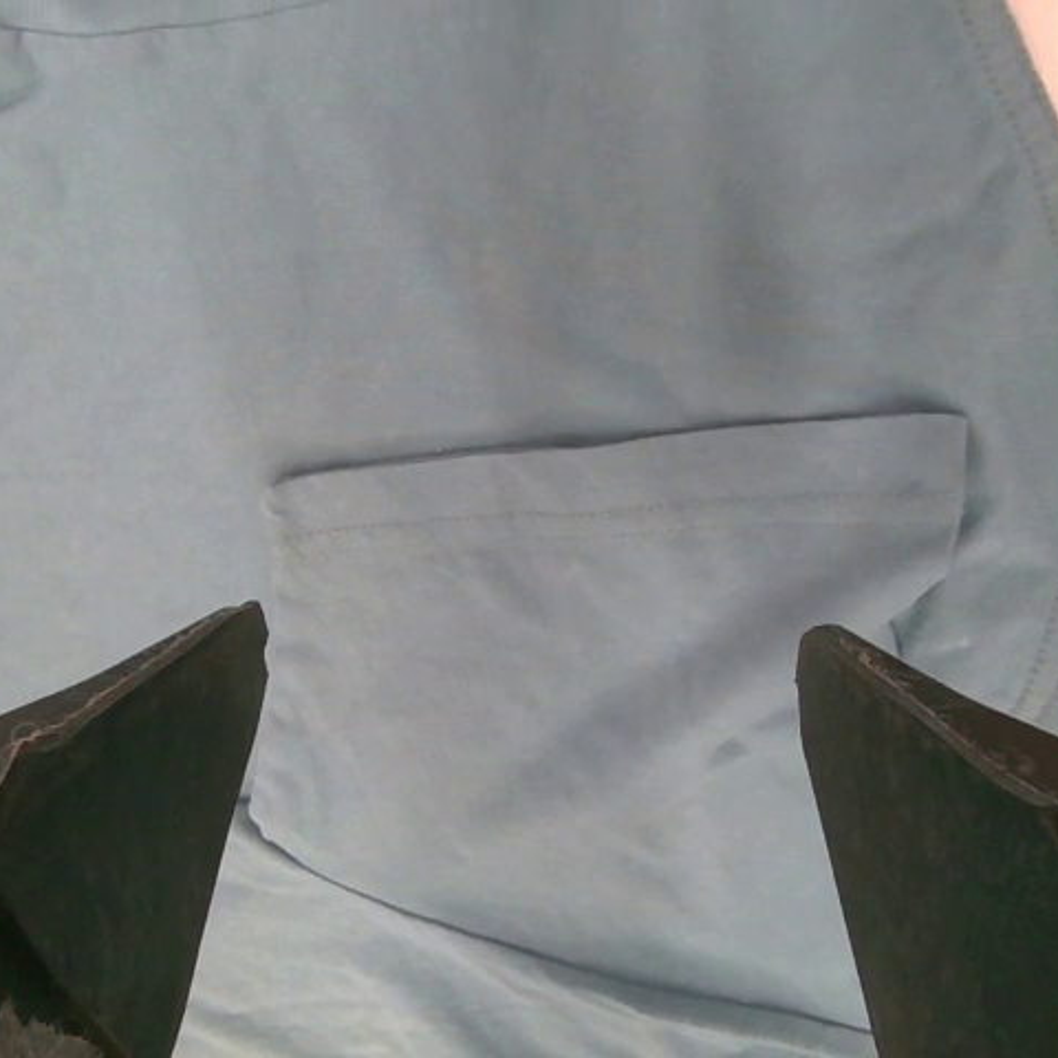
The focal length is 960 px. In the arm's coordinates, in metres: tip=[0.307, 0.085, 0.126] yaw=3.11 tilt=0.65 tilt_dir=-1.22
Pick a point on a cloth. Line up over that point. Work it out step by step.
Cloth: pixel (543, 336)
Going straight down, the gripper lands at: (650, 483)
Error right in the image ≈ -0.029 m
Error up in the image ≈ 0.038 m
Image right, in the arm's axes = (cos(yaw), sin(yaw)) = (cos(3.11), sin(3.11)) = (-1.000, 0.032)
Image up, in the arm's axes = (-sin(yaw), cos(yaw)) = (-0.032, -1.000)
Move = error right · image right + error up · image up = -0.029 · (-1.000, 0.032) + 0.038 · (-0.032, -1.000) = (0.028, -0.039) m
Target = tip + move = (0.307, 0.085) + (0.028, -0.039) = (0.335, 0.046) m
Distance to move = √(0.028² + (-0.039)²) = 0.048 m
Already lined up (within 0.02 m)? 0.048 ≥ 0.02, so no
